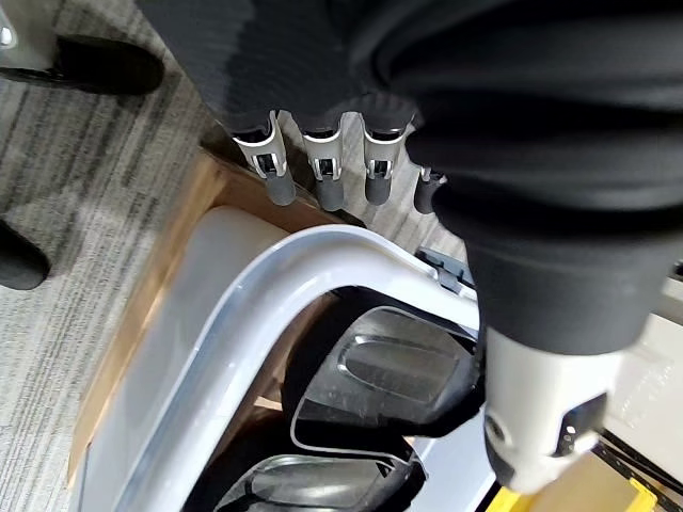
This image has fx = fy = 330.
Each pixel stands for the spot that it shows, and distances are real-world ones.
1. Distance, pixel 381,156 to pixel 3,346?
The distance is about 68.3cm.
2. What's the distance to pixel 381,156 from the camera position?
Depth: 15.5cm.
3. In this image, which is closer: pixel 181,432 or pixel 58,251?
Closer: pixel 181,432
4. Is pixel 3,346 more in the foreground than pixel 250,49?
Nope.
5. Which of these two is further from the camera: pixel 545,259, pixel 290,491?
Pixel 290,491 is further.
